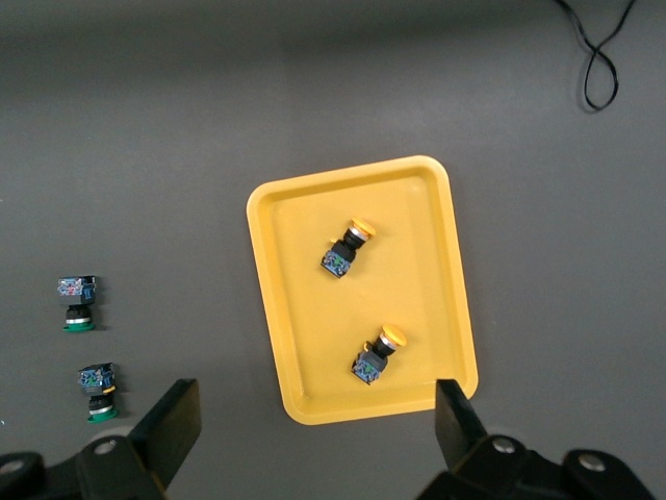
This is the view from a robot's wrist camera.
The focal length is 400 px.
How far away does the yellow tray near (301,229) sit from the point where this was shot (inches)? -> From the viewpoint of this photo, the yellow tray near (301,229) is 21.9 inches away.
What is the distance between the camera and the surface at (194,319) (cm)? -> From where the picture was taken, the surface at (194,319) is about 58.2 centimeters away.
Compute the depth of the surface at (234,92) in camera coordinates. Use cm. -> The camera sees the surface at (234,92) at a depth of 54.9 centimeters.
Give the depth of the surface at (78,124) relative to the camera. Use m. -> The range from the camera to the surface at (78,124) is 0.569 meters.
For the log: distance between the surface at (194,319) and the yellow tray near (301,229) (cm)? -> Measured point to point, the surface at (194,319) and the yellow tray near (301,229) are 20.5 centimeters apart.
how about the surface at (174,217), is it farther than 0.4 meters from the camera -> yes
